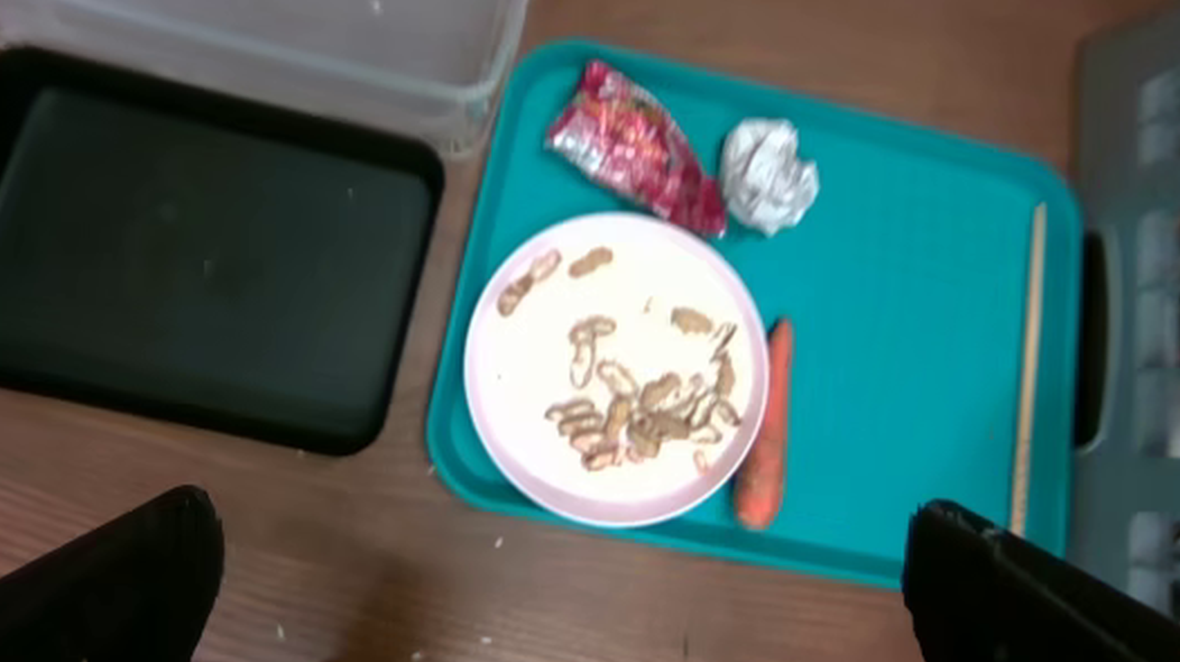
> Given that the teal tray seen at (893, 277) won't move, must the red snack wrapper go left or right to reach it?
right
> Looking from the red snack wrapper in the image, is the teal tray seen at (893, 277) up or down?
down
> Considering only width, is the red snack wrapper narrow enough to pass between fingers opened to 0.02 m? Write 1 for yes and 0 for no.
0
